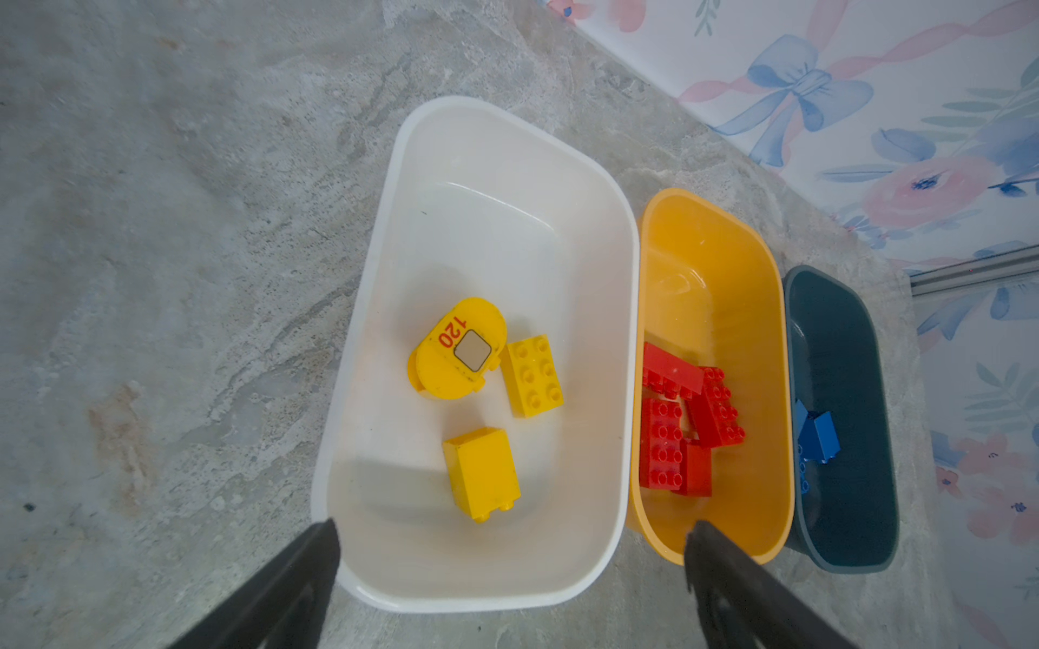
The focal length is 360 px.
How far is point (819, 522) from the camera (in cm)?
37.2
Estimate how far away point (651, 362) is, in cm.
27.8
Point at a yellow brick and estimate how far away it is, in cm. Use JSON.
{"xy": [481, 469], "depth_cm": 20.8}
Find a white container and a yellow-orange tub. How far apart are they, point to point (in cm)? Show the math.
White container: at (506, 222), depth ≈ 27.5 cm
Yellow-orange tub: at (709, 278), depth ≈ 35.6 cm
Offset in the image plane ≈ 19.9 cm
Depth offset = 35.6 − 27.5 = 8.1 cm
Total distance = √(offset in the image plane² + depth offset²) = √(19.9² + 8.1²) = 21.5 cm
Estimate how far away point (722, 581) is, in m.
0.078
